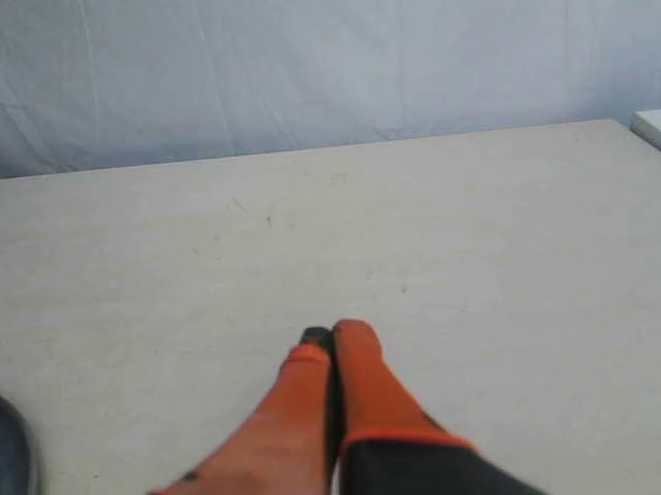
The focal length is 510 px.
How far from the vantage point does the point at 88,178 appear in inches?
25.94

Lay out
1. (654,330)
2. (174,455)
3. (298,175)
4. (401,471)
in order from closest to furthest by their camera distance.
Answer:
(401,471)
(174,455)
(654,330)
(298,175)

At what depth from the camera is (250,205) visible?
559 mm

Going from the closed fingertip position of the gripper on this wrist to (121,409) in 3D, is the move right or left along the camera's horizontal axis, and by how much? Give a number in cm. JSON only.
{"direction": "left", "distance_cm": 14.0}

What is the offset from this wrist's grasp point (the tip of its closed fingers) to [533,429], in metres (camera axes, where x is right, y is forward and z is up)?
(0.119, 0.183, -0.086)

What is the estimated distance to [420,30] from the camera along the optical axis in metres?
0.61

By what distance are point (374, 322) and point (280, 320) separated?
0.07m

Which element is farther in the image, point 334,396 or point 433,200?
point 433,200

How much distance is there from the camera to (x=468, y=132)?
699mm

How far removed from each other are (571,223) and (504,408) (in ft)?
0.74

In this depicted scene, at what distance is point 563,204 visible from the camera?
502mm

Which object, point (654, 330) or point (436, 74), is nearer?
point (654, 330)

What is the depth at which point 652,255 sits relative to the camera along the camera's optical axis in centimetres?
42.5

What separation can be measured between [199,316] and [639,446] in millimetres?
311

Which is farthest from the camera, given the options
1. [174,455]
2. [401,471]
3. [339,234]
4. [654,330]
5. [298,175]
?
[298,175]

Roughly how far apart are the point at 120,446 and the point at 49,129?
50.9 cm

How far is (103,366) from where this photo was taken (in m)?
0.38

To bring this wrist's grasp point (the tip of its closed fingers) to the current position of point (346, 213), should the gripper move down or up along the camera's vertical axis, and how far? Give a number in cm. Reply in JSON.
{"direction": "up", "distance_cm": 4.7}

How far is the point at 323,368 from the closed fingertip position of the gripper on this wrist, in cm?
2.7

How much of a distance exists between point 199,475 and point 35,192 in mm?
676

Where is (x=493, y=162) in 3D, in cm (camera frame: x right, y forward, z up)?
(19.0, 59.1, 7.4)

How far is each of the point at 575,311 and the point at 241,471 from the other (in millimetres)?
372

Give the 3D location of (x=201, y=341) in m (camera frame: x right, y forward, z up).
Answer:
(-0.097, 0.390, -0.088)

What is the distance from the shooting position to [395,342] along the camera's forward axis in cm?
37.0

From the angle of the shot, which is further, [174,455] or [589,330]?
[589,330]

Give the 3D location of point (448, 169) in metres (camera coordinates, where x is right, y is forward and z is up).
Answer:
(0.138, 0.587, 0.065)

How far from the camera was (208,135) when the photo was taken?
691 millimetres
